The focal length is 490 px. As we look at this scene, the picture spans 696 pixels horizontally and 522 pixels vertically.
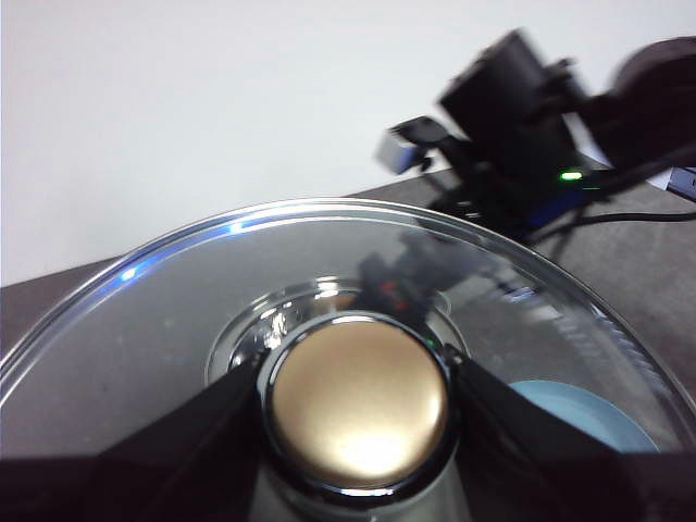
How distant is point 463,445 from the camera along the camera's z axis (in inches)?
4.25

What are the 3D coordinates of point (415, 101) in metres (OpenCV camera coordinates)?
(0.118, -0.314, 0.970)

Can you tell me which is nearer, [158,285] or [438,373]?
[438,373]

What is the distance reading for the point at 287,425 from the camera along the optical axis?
95 mm

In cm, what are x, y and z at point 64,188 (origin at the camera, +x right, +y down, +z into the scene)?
(-43.0, -10.8, 73.4)

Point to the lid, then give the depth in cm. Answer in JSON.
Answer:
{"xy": [164, 327], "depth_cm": 19.1}

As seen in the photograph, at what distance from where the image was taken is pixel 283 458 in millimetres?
92

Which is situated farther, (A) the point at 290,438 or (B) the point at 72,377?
(B) the point at 72,377

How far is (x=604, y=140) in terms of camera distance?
317mm

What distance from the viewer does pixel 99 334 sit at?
0.18 meters

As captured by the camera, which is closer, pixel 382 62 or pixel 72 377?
pixel 72 377

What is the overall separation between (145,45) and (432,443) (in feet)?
2.47

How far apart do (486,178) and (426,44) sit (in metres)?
0.65

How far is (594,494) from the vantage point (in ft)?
0.20

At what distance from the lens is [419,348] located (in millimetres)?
107

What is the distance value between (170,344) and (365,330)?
0.11 meters

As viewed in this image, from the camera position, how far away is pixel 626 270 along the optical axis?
2.570 ft

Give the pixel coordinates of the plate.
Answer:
(576, 408)

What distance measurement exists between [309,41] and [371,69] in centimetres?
13.2
